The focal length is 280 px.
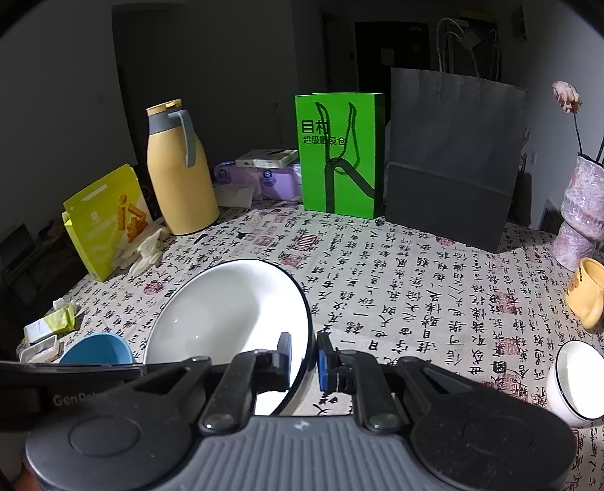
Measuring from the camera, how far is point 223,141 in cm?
293.2

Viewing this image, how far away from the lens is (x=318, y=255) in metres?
0.520

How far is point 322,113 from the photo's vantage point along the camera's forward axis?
1.685ft

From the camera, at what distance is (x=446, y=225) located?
51.5 cm

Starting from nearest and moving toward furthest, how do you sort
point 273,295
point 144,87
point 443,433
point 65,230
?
point 443,433 → point 273,295 → point 65,230 → point 144,87

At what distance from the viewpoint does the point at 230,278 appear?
0.177 m

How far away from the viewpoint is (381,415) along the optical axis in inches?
2.27

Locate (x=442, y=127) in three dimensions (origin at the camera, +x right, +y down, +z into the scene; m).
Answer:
(0.255, -0.264, 0.417)

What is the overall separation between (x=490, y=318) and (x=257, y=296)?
369 mm

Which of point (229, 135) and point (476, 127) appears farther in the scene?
point (229, 135)

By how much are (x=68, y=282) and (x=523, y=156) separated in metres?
3.268

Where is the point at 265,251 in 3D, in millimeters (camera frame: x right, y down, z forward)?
(-74, -42, 547)

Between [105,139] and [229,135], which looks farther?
[229,135]

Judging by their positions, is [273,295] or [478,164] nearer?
[273,295]

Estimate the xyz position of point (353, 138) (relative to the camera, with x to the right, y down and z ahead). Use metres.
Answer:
(0.102, -0.274, 0.518)

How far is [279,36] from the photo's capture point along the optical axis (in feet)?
6.640

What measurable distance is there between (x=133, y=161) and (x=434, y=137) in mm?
2910

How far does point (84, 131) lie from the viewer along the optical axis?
5.680 feet

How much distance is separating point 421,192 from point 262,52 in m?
2.730

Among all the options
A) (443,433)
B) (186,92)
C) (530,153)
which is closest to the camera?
(443,433)

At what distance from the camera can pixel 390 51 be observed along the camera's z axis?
3.218 m

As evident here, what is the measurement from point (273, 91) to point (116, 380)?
9.939ft

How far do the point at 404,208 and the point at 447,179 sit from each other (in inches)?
4.62
